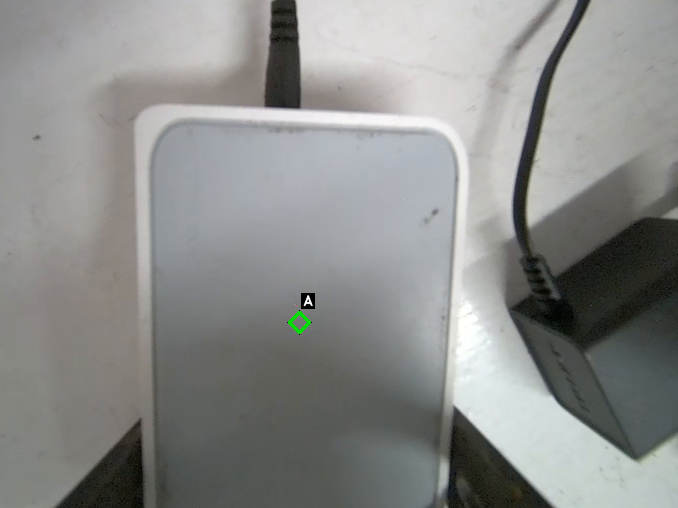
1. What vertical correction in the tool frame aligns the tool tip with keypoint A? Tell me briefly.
You need 0.037 m up.
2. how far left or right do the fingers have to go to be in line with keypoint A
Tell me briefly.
Estimate: 0.001 m to the right.
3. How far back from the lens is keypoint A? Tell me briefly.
Approximately 0.073 m.
